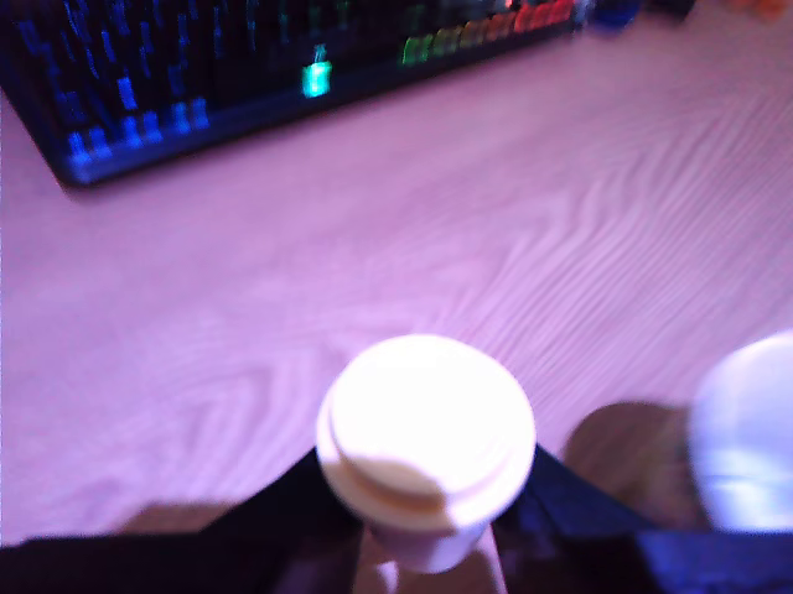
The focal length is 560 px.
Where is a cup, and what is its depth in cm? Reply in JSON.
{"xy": [428, 438], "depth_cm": 8.9}
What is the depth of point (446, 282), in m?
0.256
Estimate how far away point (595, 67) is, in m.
0.397
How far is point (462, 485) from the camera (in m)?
0.085
